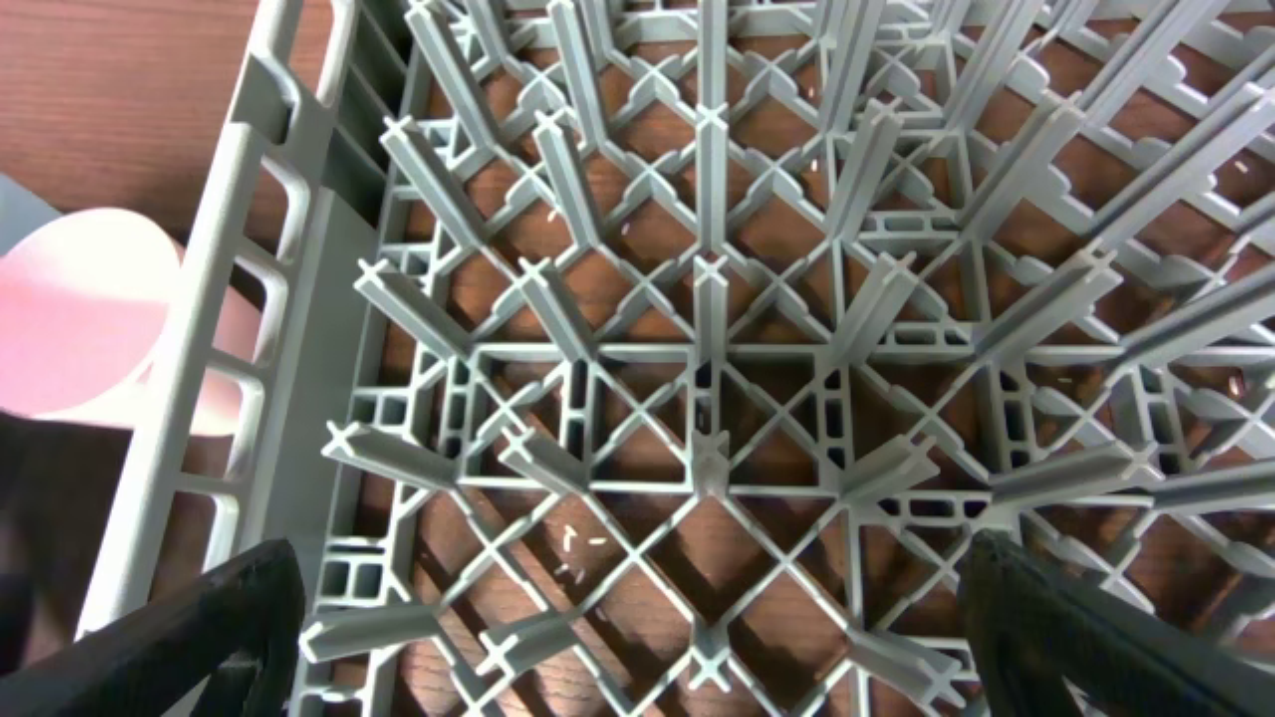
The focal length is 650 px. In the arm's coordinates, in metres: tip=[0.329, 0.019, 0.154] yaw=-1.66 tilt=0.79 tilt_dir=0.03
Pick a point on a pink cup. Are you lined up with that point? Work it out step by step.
Pink cup: at (90, 271)
Spot straight below the gripper: (679, 594)
Error right in the image ≈ -0.199 m
Error up in the image ≈ 0.103 m
Image right, in the arm's axes = (cos(yaw), sin(yaw)) = (cos(-1.66), sin(-1.66)) = (-0.089, -0.996)
Image up, in the arm's axes = (-sin(yaw), cos(yaw)) = (0.996, -0.089)
Move = error right * image right + error up * image up = -0.199 * (-0.089, -0.996) + 0.103 * (0.996, -0.089) = (0.120, 0.189) m
Target = tip + move = (0.329, 0.019) + (0.120, 0.189) = (0.449, 0.208) m
Distance to move = sqrt(0.120^2 + 0.189^2) = 0.224 m
Lined up (within 0.02 m)? 0.224 >= 0.02, so no
